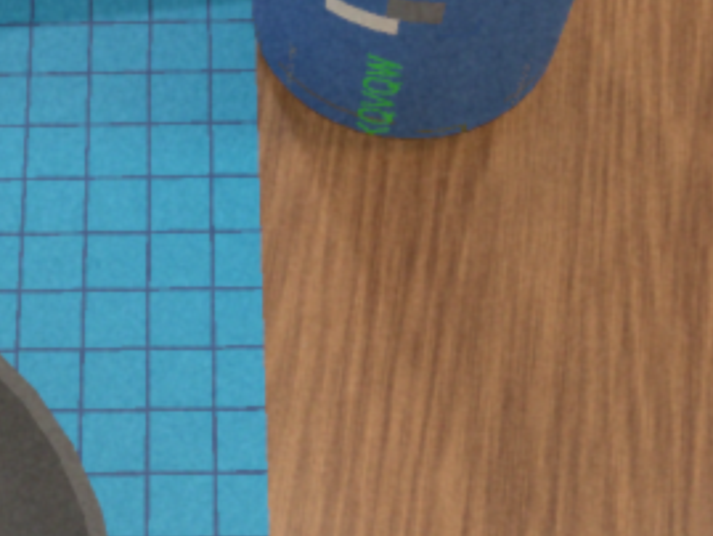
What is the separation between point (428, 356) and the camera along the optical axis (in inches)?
10.94

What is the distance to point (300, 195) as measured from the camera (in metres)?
0.292

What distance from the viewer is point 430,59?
0.269m

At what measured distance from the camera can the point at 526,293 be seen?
0.939ft

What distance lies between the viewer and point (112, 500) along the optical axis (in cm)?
25.7

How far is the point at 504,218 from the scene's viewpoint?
0.963 ft

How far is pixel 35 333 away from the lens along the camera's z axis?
27.1 centimetres

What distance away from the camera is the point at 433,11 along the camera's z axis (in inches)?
10.10

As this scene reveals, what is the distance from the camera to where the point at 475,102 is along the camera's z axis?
11.27 inches
